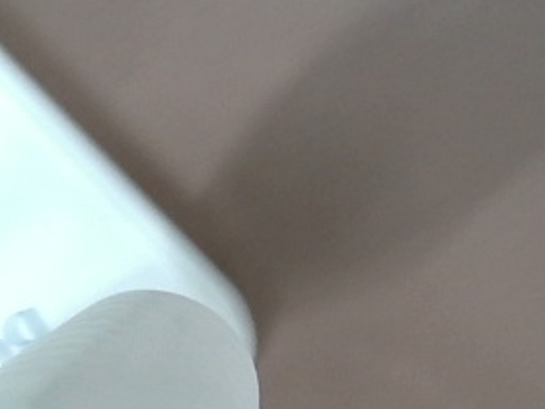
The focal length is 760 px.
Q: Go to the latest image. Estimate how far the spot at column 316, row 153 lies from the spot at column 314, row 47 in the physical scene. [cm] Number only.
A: 3.5
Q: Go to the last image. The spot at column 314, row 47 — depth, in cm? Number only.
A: 25.0
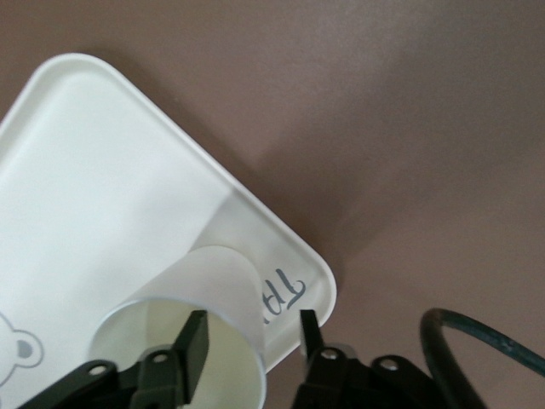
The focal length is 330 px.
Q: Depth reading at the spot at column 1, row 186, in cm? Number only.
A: 20.7
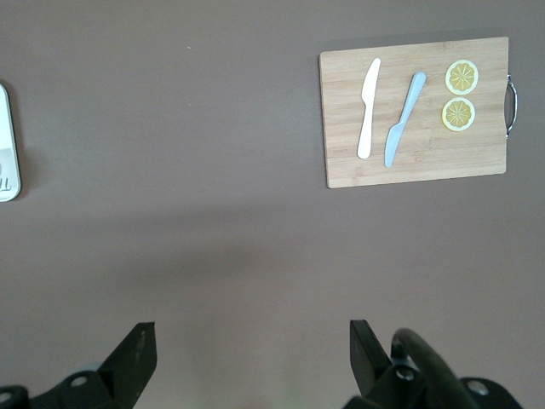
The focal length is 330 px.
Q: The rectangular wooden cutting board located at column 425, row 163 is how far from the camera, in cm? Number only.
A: 60.1
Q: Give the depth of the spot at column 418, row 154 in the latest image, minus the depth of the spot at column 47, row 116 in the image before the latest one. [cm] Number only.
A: 40.5
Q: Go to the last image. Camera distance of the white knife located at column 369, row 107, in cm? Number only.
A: 58.5
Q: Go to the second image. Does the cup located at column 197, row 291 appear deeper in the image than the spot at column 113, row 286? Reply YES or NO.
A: NO
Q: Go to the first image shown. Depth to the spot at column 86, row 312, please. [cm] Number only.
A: 21.5
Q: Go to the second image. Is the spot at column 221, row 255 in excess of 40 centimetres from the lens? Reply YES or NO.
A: NO
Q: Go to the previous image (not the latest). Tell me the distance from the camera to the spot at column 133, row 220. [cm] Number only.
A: 20.8
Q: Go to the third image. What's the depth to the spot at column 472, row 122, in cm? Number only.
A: 59.2
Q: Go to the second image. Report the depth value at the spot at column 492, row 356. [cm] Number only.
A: 22.1
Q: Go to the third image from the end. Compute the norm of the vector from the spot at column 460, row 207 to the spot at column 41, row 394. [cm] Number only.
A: 17.2
